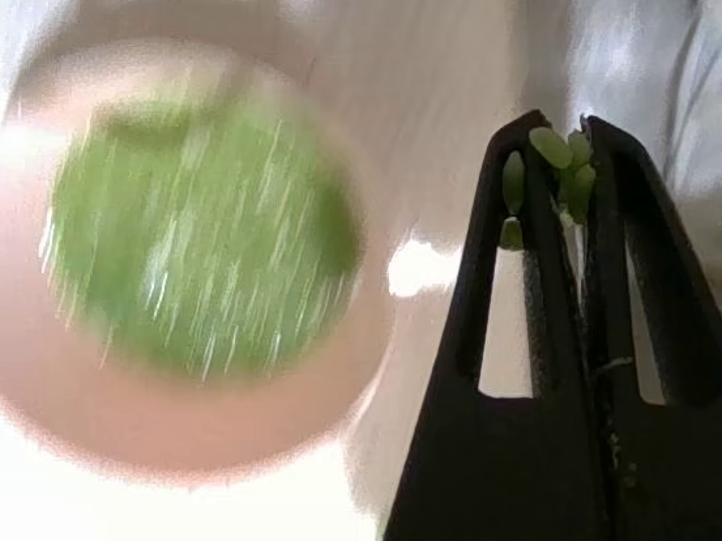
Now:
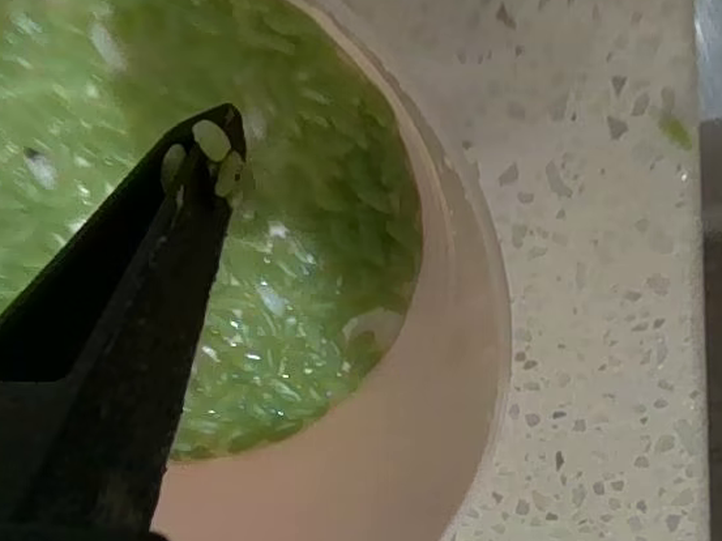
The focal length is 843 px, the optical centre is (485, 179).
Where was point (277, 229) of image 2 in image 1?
[277, 255]
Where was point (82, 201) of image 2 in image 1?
[165, 235]
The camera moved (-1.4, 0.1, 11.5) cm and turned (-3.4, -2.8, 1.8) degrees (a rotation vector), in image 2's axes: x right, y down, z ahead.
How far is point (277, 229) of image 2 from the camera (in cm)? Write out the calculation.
In image 1: (277, 255)
Lens distortion: small
Corrected for the turn = (277, 255) rotated by (3.4, 2.8, -1.8) degrees = (323, 210)
Parallax in x = 323 - 277 = 46 px
Pixels from centre = 323 - 485 = -162 px
Depth = (focal length * move right - pixels from centre * move ahead) / parallax = (843 * (-1.4) - (-162) * 11.5) / 46 = (-1180.2 - (-1863)) / 46 = 682.8 / 46 = 14.8 cm
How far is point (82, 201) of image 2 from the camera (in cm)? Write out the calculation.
In image 1: (165, 235)
Lens distortion: small
Corrected for the turn = (165, 235) rotated by (3.4, 2.8, -1.8) degrees = (213, 194)
Parallax in x = 213 - 82 = 131 px
Pixels from centre = 213 - 485 = -272 px
Depth = (focal length * move right - pixels from centre * move ahead) / parallax = (843 * (-1.4) - (-272) * 11.5) / 131 = (-1180.2 - (-3128)) / 131 = 1947.8 / 131 = 14.9 cm
